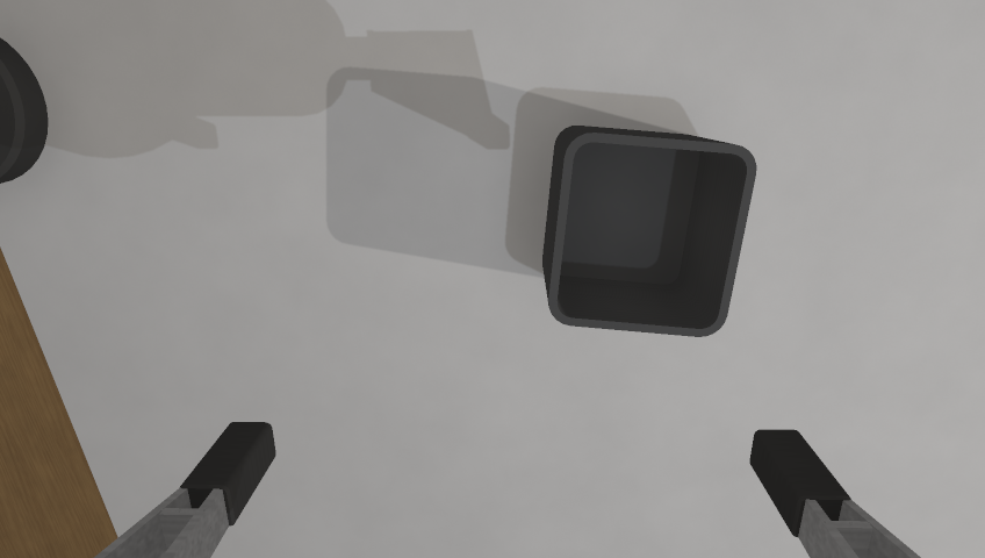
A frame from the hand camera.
<question>Give me the in-plane correction for aiming the gripper at the point at <268, 55>. In centimetres, please. Leave out the unit. Positive means right and up.</question>
<answer>(-13.4, 8.5)</answer>
<question>How far does the TCP still need to travel forward to reach the level of the bin @ <645, 229> (centimetres)? Leave out the unit.</question>
<answer>22.4</answer>
<question>Along the tool's pointing axis, how far past the tip is the point at <268, 55> (centimetres)? Leave out the unit.</question>
<answer>23.3</answer>
<question>Right or left: which way to slide the gripper toward the bin @ <645, 229>?</question>
<answer>right</answer>
